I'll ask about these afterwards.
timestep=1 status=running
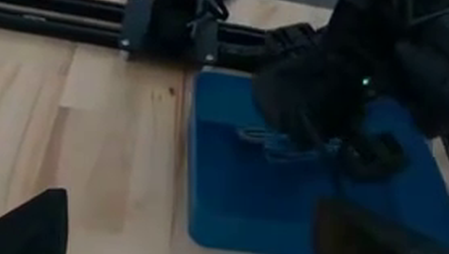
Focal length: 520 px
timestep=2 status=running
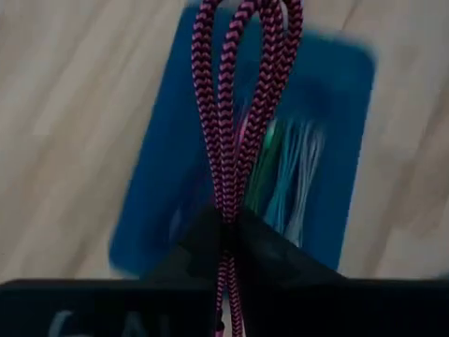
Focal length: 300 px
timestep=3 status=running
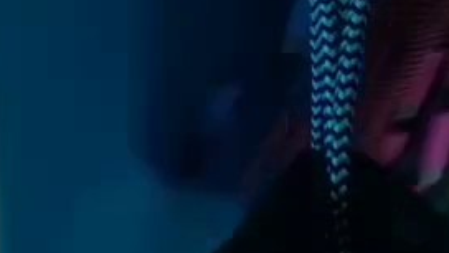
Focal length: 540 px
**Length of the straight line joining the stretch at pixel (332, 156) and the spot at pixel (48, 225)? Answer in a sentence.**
distance from the stretch at pixel (332, 156) to the spot at pixel (48, 225) is roughly 7.1 inches

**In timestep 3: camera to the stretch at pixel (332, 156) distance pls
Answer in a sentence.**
Along the camera's viewing axis, the stretch at pixel (332, 156) is 3.9 inches out.

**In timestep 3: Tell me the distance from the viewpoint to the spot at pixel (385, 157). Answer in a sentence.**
From where the picture was taken, the spot at pixel (385, 157) is about 5.7 inches away.

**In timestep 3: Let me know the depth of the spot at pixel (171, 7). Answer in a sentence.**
The spot at pixel (171, 7) has a depth from the camera of 6.9 inches.

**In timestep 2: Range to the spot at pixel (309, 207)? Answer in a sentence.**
The camera depth at the spot at pixel (309, 207) is 12.5 inches.

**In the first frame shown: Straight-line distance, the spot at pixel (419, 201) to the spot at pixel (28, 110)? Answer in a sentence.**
From the spot at pixel (419, 201) to the spot at pixel (28, 110) it is 17.2 inches.

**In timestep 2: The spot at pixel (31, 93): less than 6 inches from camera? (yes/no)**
no

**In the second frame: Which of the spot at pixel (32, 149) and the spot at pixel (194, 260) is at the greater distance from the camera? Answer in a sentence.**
Of the spot at pixel (32, 149) and the spot at pixel (194, 260), the camera is farther from the spot at pixel (32, 149).

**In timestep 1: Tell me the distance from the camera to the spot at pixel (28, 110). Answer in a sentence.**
The distance between the lens and the spot at pixel (28, 110) is 22.4 inches.

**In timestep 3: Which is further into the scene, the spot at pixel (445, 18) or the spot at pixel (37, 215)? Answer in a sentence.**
Of the spot at pixel (445, 18) and the spot at pixel (37, 215), the more remote from the camera is the spot at pixel (37, 215).

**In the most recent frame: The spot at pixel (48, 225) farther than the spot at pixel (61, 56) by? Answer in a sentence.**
Along the optical axis, the spot at pixel (48, 225) is offset behind the spot at pixel (61, 56) by 1.8 inches.

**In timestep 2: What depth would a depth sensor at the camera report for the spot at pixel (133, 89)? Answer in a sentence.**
The spot at pixel (133, 89) has a depth from the camera of 12.9 inches.

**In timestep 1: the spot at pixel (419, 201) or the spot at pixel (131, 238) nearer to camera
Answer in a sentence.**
From the camera's viewpoint, the closer of the spot at pixel (419, 201) and the spot at pixel (131, 238) is the spot at pixel (131, 238).

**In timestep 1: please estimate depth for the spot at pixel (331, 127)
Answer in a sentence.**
By my estimate, the spot at pixel (331, 127) is 19.3 inches from the camera.

